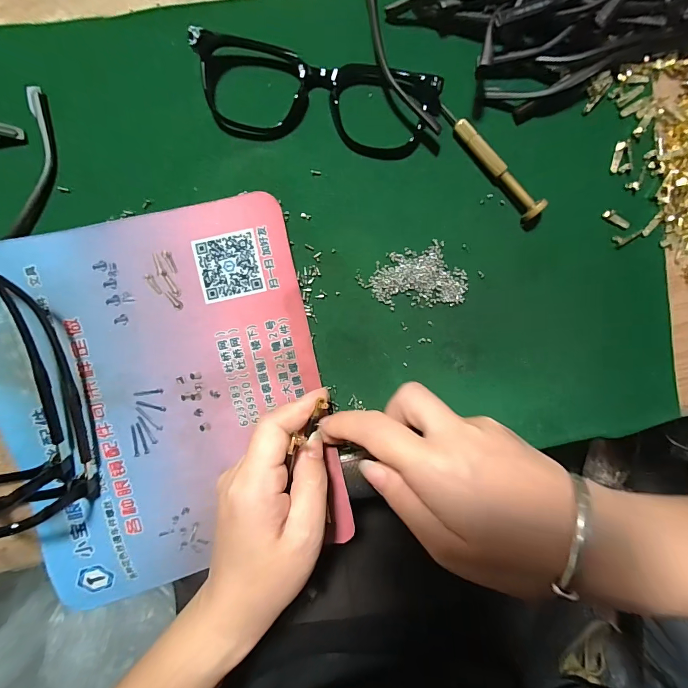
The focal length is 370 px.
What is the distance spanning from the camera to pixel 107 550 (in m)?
0.24

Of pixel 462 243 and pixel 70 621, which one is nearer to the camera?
pixel 462 243

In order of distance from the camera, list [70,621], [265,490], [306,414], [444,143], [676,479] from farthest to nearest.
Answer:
[676,479], [70,621], [444,143], [306,414], [265,490]

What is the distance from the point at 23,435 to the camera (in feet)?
0.74

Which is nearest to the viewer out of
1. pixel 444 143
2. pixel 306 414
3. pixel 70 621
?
pixel 306 414

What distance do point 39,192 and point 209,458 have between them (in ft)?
0.62

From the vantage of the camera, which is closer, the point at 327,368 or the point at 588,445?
the point at 327,368

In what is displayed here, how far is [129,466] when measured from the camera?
0.774 ft

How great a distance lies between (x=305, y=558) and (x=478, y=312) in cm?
17.9

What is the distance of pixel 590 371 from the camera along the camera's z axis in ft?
0.84

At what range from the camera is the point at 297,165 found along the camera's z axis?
0.23m

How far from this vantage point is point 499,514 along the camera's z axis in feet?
0.49

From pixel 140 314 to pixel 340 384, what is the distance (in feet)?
0.43

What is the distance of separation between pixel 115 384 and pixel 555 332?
11.44 inches

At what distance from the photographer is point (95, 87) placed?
0.21 meters

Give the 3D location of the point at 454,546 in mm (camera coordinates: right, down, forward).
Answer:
(47, 86, 155)

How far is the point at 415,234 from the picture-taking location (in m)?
0.24

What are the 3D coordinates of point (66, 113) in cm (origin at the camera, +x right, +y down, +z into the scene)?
(-16.2, -13.5, 21.4)

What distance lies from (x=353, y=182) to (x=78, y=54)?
174mm

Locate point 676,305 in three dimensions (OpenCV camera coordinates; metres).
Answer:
(0.232, -0.027, 0.255)

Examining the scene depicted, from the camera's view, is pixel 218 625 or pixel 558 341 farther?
pixel 558 341

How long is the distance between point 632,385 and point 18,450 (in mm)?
408

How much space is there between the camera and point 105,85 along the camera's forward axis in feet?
0.71
